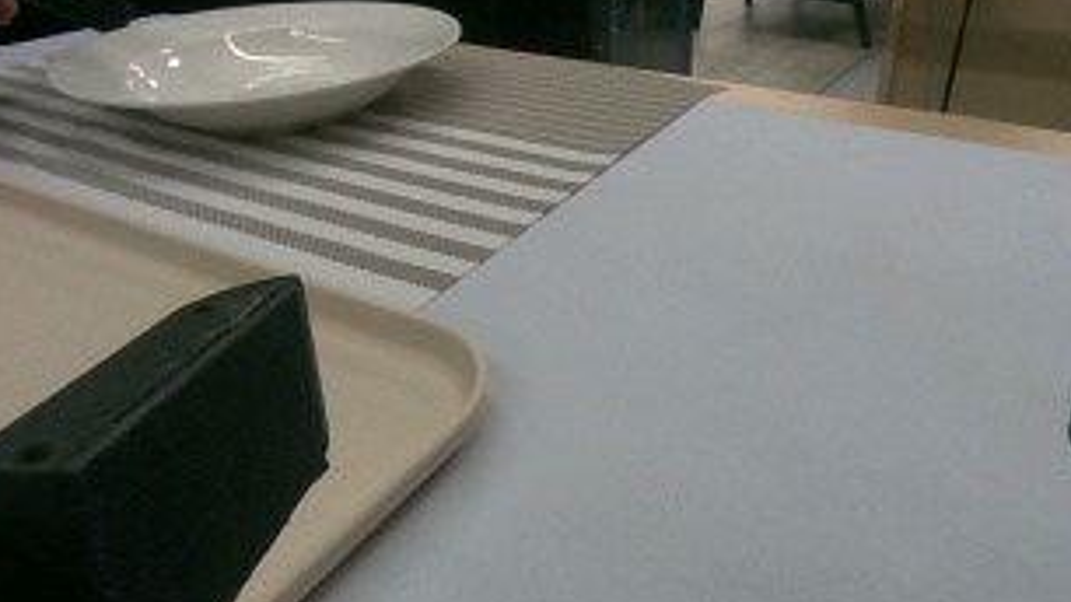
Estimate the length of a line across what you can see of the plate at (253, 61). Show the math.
Physical size ≈ 18.7 cm
Opposite edges: (47, 82), (431, 58)
Size in the image = √((431 - 47)² + (82 - 58)²) = 385 px
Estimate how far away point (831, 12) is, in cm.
378.0
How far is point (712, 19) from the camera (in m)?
3.720
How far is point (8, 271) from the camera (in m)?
0.282
